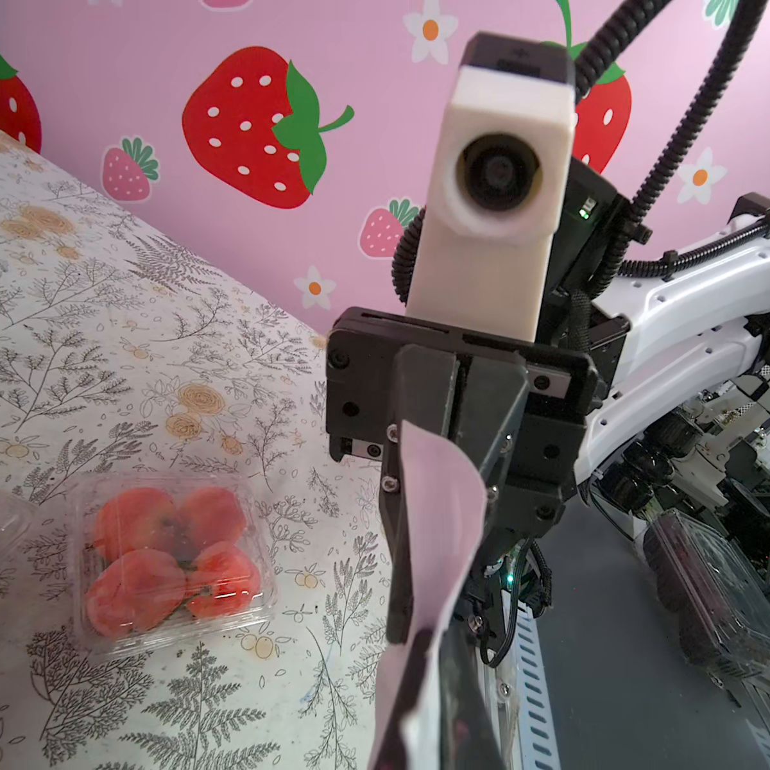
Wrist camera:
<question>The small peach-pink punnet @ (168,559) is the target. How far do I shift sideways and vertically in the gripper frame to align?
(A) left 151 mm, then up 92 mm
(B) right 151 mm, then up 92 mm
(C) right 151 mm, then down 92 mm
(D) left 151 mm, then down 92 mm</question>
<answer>D</answer>
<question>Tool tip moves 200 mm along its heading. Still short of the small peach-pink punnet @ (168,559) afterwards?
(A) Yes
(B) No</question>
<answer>B</answer>
